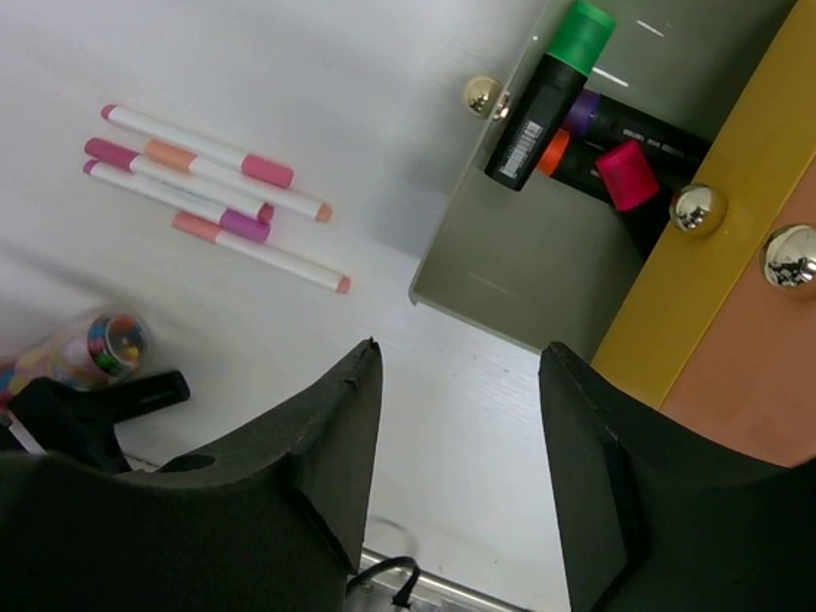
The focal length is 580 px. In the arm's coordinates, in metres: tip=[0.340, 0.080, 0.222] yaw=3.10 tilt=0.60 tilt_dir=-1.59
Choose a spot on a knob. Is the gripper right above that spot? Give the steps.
Knob: at (802, 258)
Where the gripper would land: (470, 210)
Offset right in the image: about 0.099 m
Offset up in the image: about 0.019 m, ignoring height (the point only appears below the landing spot because of the viewpoint)
Image right, in the arm's axes = (cos(yaw), sin(yaw)) = (cos(3.10), sin(3.10)) = (-0.999, 0.042)
Image up, in the arm's axes = (-sin(yaw), cos(yaw)) = (-0.042, -0.999)
Move = offset right * image right + offset up * image up = 0.099 * (-0.999, 0.042) + 0.019 * (-0.042, -0.999) = (-0.100, -0.015) m
New position = tip + move = (0.340, 0.080) + (-0.100, -0.015) = (0.240, 0.065) m
Length of the move = sqrt((-0.100)^2 + (-0.015)^2) = 0.101 m
Lined up (within 0.02 m)? 0.101 >= 0.02, so no
